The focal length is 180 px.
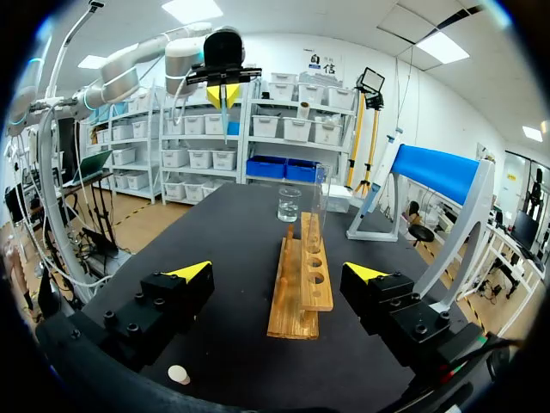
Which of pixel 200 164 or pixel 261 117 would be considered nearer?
pixel 261 117

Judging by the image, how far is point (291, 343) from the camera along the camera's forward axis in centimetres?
18.4

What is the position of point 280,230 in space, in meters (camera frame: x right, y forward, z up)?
(0.005, 0.474, -0.075)

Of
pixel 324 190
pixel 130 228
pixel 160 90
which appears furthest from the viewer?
pixel 160 90

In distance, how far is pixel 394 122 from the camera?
204.5 cm

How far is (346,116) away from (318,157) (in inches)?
27.26

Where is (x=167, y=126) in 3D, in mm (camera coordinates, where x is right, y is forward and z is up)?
(-1536, 2000, 1028)

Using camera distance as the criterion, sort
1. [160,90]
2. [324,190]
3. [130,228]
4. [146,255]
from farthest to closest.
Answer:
[160,90]
[130,228]
[146,255]
[324,190]

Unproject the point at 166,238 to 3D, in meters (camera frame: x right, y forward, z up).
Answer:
(-0.270, 0.369, -0.089)

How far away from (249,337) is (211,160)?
2185 millimetres

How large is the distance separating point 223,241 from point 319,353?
31.1cm

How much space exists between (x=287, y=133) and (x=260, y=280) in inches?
65.96

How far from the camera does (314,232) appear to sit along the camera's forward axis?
0.244 metres

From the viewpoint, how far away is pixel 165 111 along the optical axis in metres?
2.072

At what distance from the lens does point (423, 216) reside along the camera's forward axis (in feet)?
6.823

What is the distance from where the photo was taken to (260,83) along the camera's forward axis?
6.713 feet

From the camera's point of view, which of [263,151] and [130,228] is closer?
[130,228]

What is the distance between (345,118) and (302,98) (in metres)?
0.636

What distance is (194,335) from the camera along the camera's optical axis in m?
0.174

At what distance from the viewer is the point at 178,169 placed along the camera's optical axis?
203.0 centimetres

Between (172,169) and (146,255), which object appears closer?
(146,255)

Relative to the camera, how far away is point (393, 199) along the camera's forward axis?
240.8 cm

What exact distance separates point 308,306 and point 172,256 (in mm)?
294
